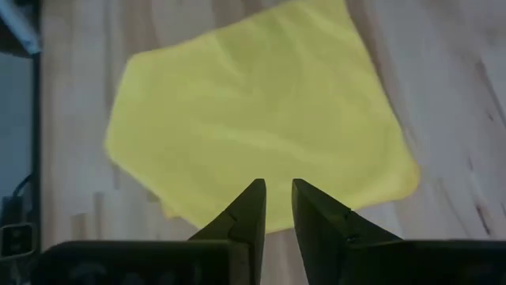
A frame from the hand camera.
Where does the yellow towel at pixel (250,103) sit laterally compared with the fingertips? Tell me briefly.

Close to 1.6 cm left.

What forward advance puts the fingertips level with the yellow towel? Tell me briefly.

24.6 cm in the pointing direction.

